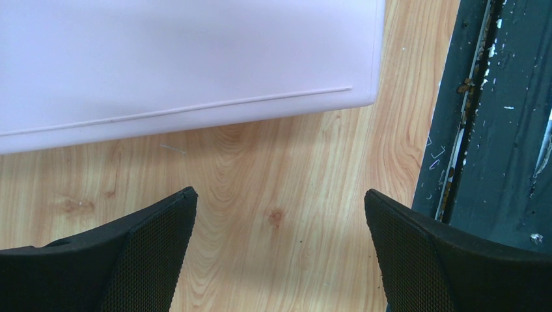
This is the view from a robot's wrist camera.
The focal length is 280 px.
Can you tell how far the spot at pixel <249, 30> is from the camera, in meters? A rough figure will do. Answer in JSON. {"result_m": 0.15}
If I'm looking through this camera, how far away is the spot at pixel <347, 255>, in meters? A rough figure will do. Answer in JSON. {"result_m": 0.25}
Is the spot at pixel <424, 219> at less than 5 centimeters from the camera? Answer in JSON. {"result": false}
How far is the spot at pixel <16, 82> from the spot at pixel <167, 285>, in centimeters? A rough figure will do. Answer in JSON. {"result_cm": 13}
